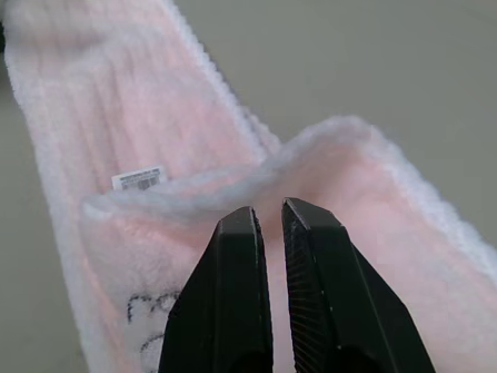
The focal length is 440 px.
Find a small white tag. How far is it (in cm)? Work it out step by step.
Pixel: (138, 178)
Opposite edges: (112, 185), (164, 176)
Size in the image = √((164 - 112)² + (185 - 176)²) = 53 px
True size ≈ 2.3 cm
Distance from the camera = focal length × true size / size in the image = 440 × 2.3 / 53 = 19.1 cm
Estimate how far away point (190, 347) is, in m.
0.062
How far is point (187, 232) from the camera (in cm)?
14.8
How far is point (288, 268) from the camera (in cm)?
8.6
